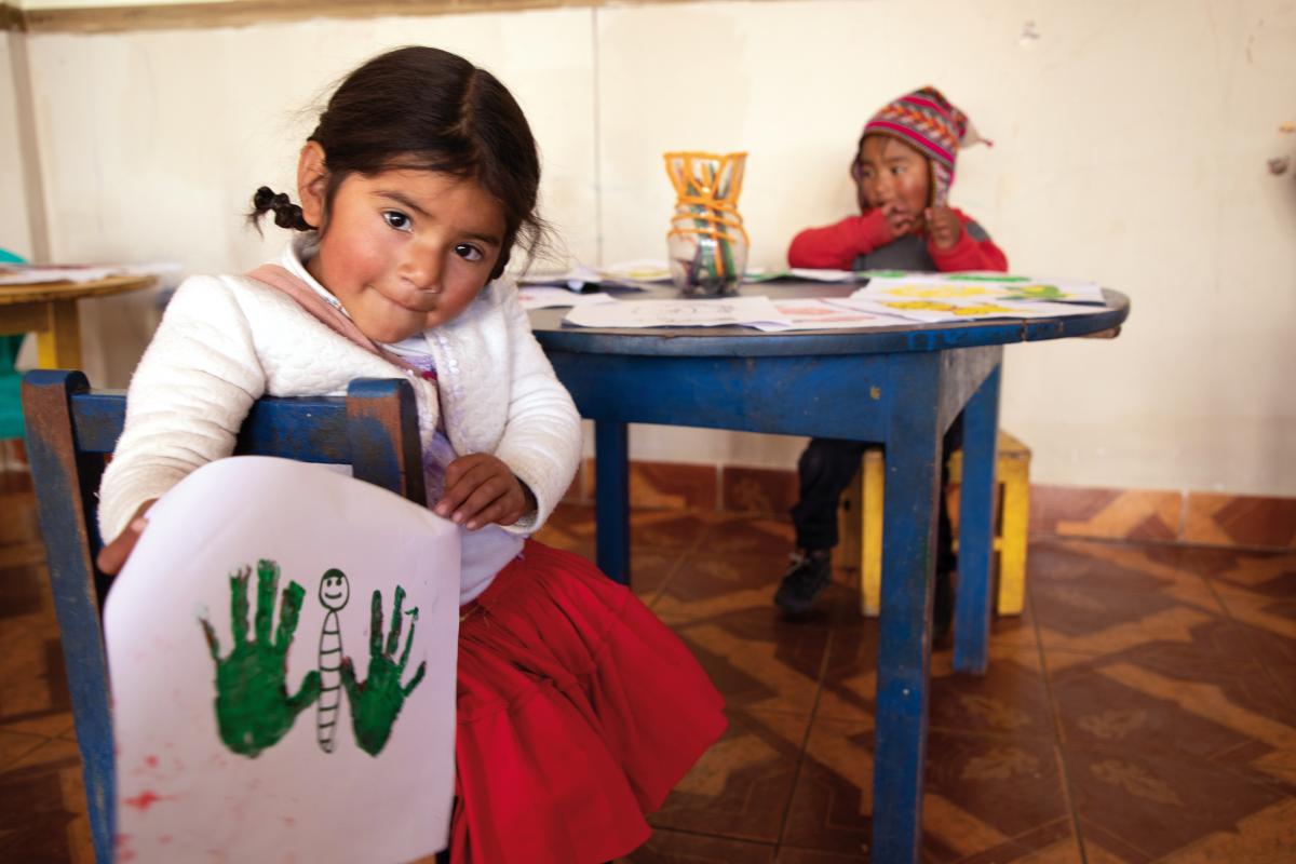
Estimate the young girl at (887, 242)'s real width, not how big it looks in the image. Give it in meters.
0.358
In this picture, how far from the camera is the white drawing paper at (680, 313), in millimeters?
1647
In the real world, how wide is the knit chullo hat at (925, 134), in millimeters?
191
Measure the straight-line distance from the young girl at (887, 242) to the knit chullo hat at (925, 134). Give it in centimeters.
19.1
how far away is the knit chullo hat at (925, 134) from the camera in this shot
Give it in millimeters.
2440
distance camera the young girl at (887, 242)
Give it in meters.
2.503
